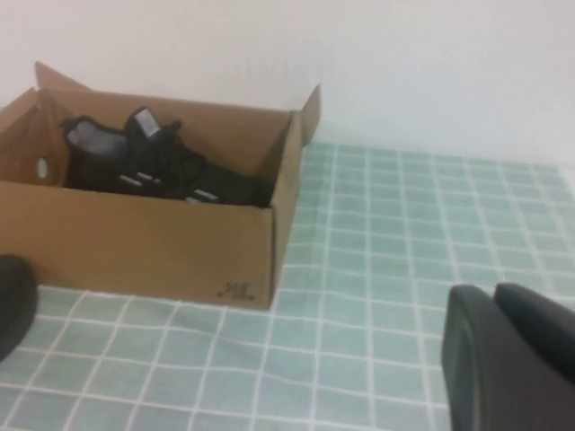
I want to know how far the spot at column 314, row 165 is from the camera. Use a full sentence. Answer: From the lens, the spot at column 314, row 165 is about 76.6 cm away.
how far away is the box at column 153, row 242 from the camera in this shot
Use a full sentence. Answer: Seen from the camera, the box at column 153, row 242 lies at a depth of 48.5 cm.
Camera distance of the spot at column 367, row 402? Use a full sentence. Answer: Relative to the camera, the spot at column 367, row 402 sits at a depth of 44.4 cm.
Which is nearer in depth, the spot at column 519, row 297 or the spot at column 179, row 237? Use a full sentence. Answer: Measured from the camera, the closer of the spot at column 519, row 297 and the spot at column 179, row 237 is the spot at column 519, row 297.
